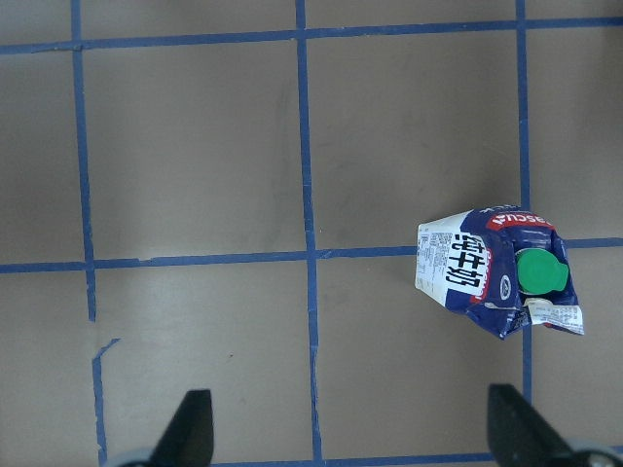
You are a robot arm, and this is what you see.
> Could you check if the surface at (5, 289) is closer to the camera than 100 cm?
yes
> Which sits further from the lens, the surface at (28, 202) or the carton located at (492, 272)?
the surface at (28, 202)
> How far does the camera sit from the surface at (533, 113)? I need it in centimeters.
48.9 cm
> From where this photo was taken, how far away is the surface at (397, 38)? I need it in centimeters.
48.4 cm
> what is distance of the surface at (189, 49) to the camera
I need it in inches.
19.1 in
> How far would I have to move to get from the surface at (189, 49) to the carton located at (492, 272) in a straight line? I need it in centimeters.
38.0 cm
